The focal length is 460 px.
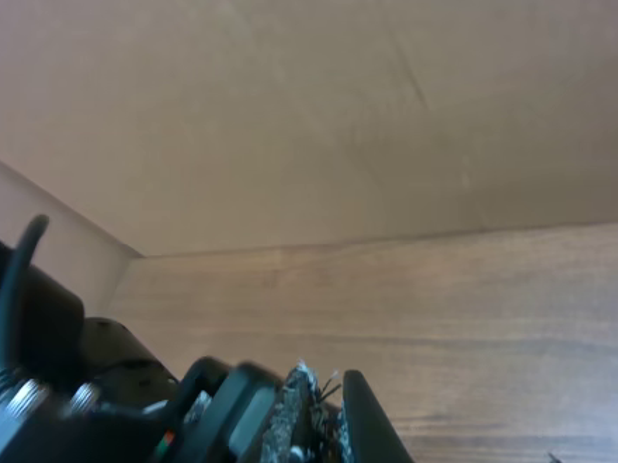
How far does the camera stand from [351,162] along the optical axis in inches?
23.50

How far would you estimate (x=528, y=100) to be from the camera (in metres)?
0.436

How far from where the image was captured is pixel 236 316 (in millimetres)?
837

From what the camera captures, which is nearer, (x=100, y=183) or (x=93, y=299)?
(x=100, y=183)

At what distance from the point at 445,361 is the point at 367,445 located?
0.557 metres

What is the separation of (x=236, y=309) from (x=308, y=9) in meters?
0.568

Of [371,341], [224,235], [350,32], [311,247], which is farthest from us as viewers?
[224,235]

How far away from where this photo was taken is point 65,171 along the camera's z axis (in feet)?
2.860

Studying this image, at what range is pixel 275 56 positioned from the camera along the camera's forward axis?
0.482 metres

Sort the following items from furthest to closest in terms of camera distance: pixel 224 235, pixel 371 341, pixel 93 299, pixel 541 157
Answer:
pixel 93 299 → pixel 224 235 → pixel 371 341 → pixel 541 157

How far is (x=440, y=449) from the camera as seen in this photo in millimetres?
523

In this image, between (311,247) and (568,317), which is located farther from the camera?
(311,247)

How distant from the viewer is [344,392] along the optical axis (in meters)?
0.081

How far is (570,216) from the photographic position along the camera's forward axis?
1.844 feet

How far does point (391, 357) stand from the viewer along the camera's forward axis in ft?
2.036

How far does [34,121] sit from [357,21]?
0.580m

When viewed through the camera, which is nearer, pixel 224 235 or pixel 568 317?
pixel 568 317

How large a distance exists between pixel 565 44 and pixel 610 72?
52mm

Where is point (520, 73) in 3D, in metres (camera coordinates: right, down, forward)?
(0.199, -0.149, 0.413)

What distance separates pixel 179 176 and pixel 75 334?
0.596 meters

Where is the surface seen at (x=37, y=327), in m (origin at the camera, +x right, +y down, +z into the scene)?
(-0.100, 0.035, 0.174)

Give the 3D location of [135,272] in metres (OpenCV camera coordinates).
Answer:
(-0.412, 0.099, 1.114)

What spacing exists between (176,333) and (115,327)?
710mm
